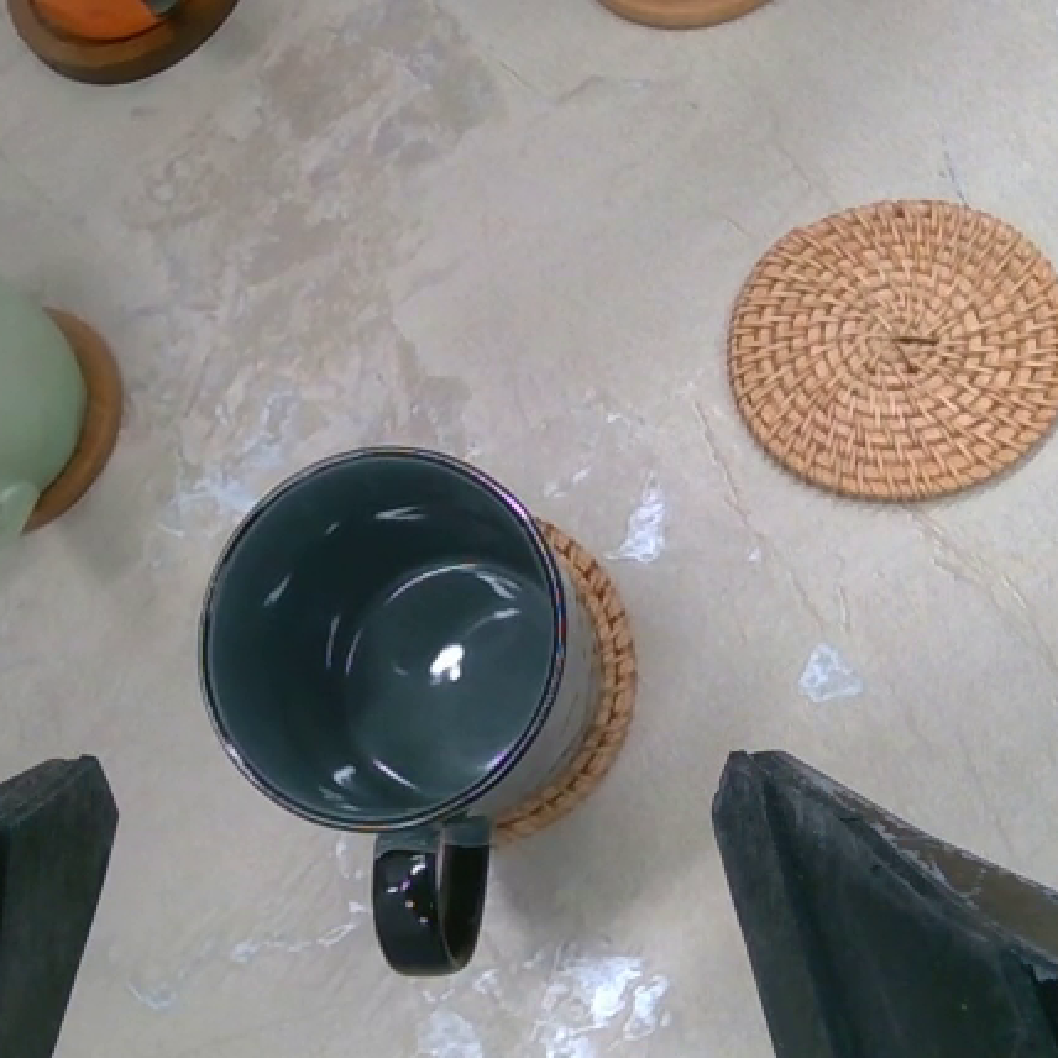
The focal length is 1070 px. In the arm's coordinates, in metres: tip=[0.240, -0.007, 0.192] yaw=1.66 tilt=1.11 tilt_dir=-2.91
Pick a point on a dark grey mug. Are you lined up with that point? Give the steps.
Dark grey mug: at (401, 681)
Spot straight below the gripper: (611, 836)
Offset right in the image: about -0.061 m
Offset up in the image: about 0.047 m
Image right, in the arm's axes = (cos(yaw), sin(yaw)) = (cos(1.66), sin(1.66)) = (-0.089, 0.996)
Image up, in the arm's axes = (-sin(yaw), cos(yaw)) = (-0.996, -0.089)
Move = offset right * image right + offset up * image up = -0.061 * (-0.089, 0.996) + 0.047 * (-0.996, -0.089) = (-0.041, -0.065) m
Target = tip + move = (0.240, -0.007) + (-0.041, -0.065) = (0.199, -0.072) m
Distance to move = sqrt((-0.041)^2 + (-0.065)^2) = 0.077 m
Lined up (within 0.02 m)? 0.077 >= 0.02, so no
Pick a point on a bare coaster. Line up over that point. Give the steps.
Bare coaster: at (905, 320)
Spot straight below the gripper: (611, 836)
Offset right in the image: about 0.096 m
Offset up in the image: about 0.151 m
Image right, in the arm's axes = (cos(yaw), sin(yaw)) = (cos(1.66), sin(1.66)) = (-0.089, 0.996)
Image up, in the arm's axes = (-sin(yaw), cos(yaw)) = (-0.996, -0.089)
Move = offset right * image right + offset up * image up = 0.096 * (-0.089, 0.996) + 0.151 * (-0.996, -0.089) = (-0.159, 0.082) m
Target = tip + move = (0.240, -0.007) + (-0.159, 0.082) = (0.081, 0.075) m
Distance to move = sqrt((-0.159)^2 + 0.082^2) = 0.179 m
Lined up before moving (within 0.02 m)? 0.179 >= 0.02, so no
